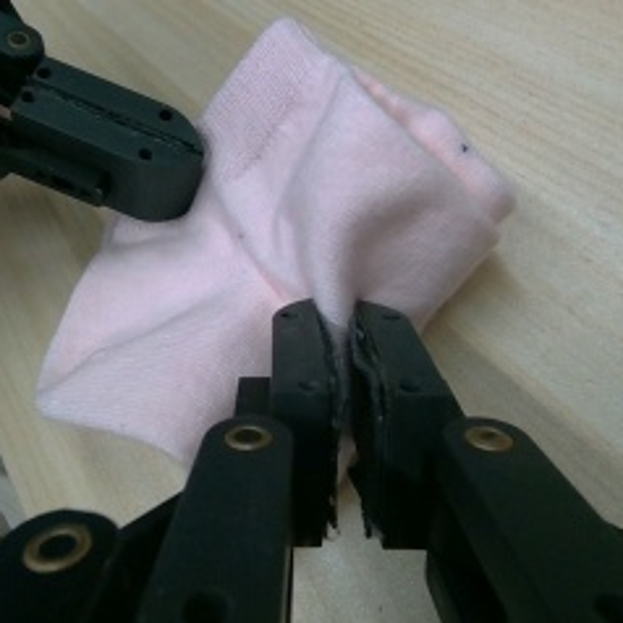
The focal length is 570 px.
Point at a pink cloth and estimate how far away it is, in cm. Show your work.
Pixel: (352, 205)
Edges: (139, 439), (410, 99)
Size in the image = √((410 − 139)² + (439 − 99)²) = 435 px
Actual size ≈ 7.1 cm
Distance = focal length × actual size ÷ size in the image = 570 × 7.1 ÷ 435 = 9.3 cm
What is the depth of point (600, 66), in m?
0.124
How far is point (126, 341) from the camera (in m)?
0.099
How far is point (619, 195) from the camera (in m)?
0.111
